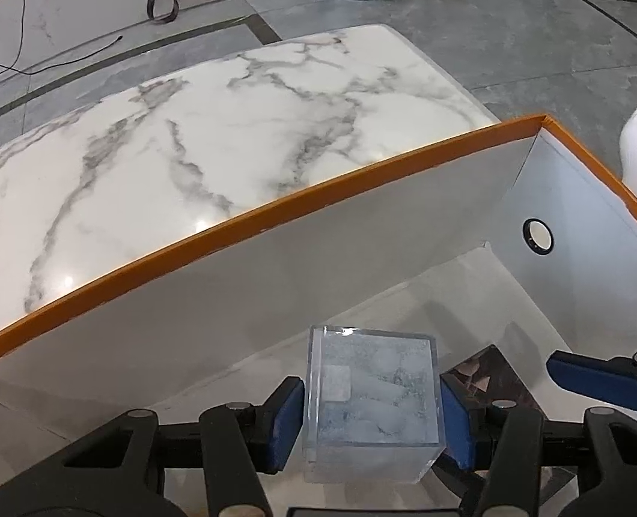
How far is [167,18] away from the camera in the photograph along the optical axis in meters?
1.32

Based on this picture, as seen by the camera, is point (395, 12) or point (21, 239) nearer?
point (21, 239)

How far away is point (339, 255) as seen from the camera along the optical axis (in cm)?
21.1

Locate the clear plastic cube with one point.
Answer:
(373,408)

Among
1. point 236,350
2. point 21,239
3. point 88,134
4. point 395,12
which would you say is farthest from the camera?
point 395,12

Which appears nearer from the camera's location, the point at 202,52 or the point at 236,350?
the point at 236,350

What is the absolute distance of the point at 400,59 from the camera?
16.84 inches

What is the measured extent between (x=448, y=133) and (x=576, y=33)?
5.090 feet

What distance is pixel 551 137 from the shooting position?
202 millimetres

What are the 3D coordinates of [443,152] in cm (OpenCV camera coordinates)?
(5.3, -4.6, 18.4)

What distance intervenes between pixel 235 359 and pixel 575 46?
1.67 metres

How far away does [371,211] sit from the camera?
0.636ft

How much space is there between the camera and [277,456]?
3.95 inches

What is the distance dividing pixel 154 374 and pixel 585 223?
23.0 cm

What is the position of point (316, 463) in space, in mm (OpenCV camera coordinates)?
(-2, 65, 132)

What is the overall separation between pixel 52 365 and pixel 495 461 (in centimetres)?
16.2

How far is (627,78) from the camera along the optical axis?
1218 mm

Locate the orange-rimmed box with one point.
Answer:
(229, 233)

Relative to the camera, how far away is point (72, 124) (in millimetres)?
377
